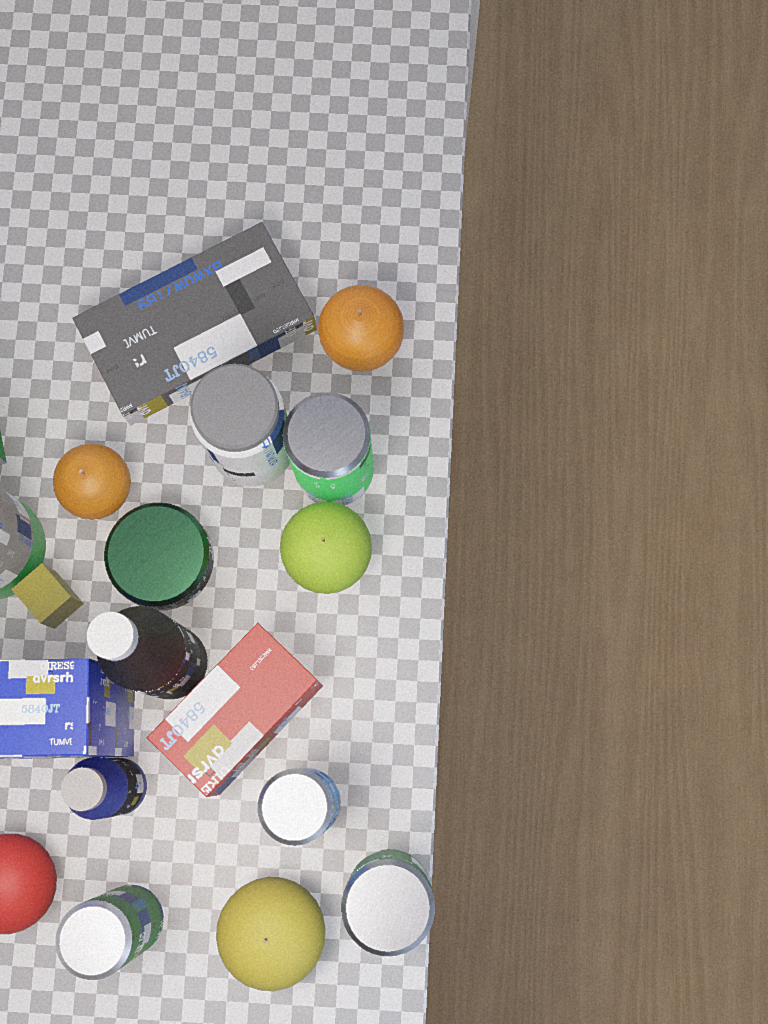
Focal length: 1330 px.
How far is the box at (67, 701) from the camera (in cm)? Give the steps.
True size: about 6.7 cm
Opposite edges: (67, 659), (67, 757)
Size in the image = 757 - 659 = 98 px
Distance from the camera = focal length * true size / size in the image = 1330 * 6.7 / 98 = 90.9 cm
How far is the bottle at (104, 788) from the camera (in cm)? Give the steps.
True size: about 4.3 cm
Opposite edges: (104, 757), (104, 817)
Size in the image = 817 - 757 = 60 px
Distance from the camera = focal length * true size / size in the image = 1330 * 4.3 / 60 = 95.3 cm
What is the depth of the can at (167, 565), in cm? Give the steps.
True size: about 8.8 cm
Opposite edges: (120, 518), (197, 595)
Size in the image = sqrt((197 - 120)^2 + (595 - 518)^2) = 109 px
Distance from the camera = focal length * true size / size in the image = 1330 * 8.8 / 109 = 107.4 cm
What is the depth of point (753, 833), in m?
1.68
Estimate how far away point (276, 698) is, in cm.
100.2
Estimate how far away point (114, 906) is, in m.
0.92
